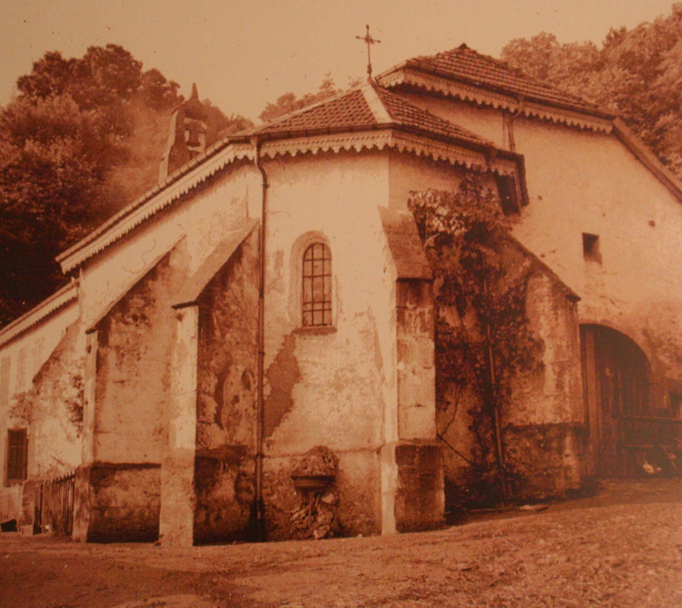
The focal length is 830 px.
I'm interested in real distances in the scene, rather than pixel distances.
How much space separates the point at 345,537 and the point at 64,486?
26.4 feet

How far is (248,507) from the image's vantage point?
14648 millimetres

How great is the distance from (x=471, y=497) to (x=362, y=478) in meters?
2.42

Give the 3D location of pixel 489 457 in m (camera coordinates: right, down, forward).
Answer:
(2.87, 2.96, 16.06)

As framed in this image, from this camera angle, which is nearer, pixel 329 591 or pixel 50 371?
pixel 329 591

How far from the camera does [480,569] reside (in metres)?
9.53

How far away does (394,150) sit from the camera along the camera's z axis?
51.3ft

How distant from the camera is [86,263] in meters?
23.5

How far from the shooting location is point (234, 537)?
1430 cm

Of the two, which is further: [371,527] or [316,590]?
[371,527]

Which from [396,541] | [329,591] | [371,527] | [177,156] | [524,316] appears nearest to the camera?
[329,591]

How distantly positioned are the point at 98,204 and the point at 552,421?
63.6 ft

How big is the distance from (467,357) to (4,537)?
12.0 m

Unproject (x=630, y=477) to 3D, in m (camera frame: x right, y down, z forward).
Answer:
(6.71, 4.03, 19.27)

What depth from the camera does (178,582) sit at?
9.98 meters

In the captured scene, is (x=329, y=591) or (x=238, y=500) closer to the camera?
(x=329, y=591)

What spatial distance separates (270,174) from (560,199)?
8432 millimetres

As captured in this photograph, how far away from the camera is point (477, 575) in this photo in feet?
30.6

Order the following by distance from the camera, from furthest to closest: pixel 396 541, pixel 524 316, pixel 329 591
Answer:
pixel 524 316 → pixel 396 541 → pixel 329 591

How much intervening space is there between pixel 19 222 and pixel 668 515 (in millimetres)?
17905

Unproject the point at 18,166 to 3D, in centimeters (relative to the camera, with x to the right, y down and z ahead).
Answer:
(-872, -372, 2244)

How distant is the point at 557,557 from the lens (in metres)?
9.80

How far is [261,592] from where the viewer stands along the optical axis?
9.22 m
